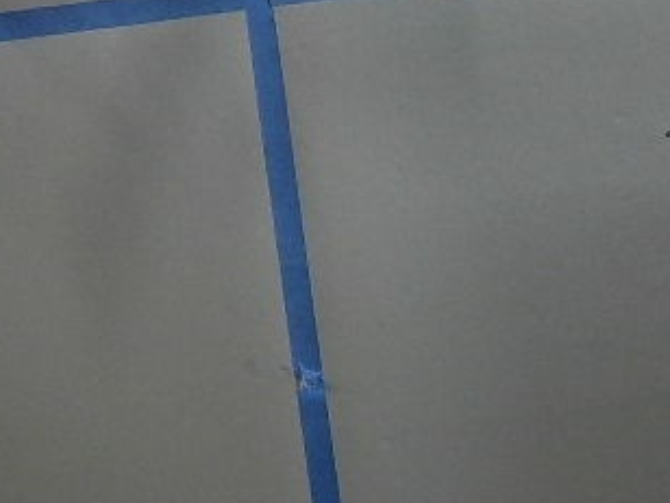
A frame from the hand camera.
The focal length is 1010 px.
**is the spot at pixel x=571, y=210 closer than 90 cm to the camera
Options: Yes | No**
Yes

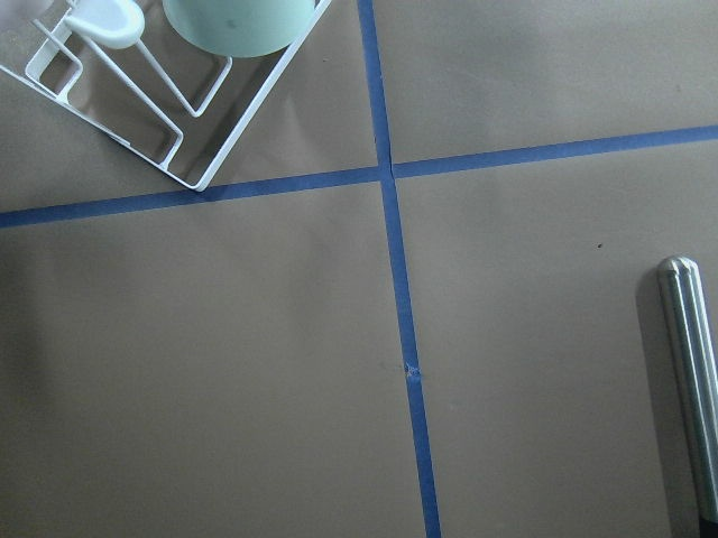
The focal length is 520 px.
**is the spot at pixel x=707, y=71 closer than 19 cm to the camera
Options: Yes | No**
No

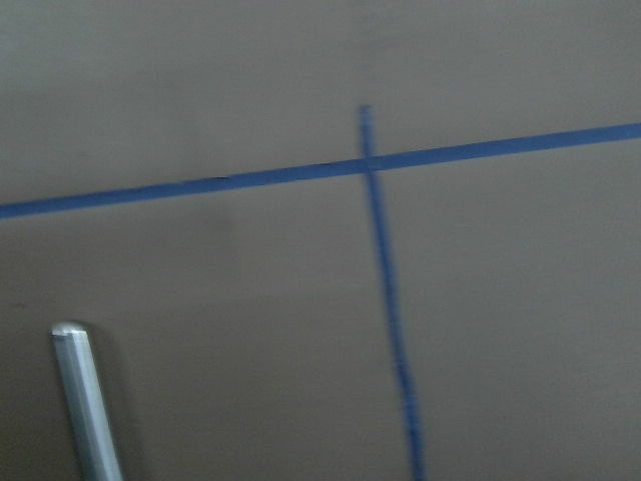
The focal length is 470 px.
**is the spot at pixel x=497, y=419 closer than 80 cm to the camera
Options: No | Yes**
Yes

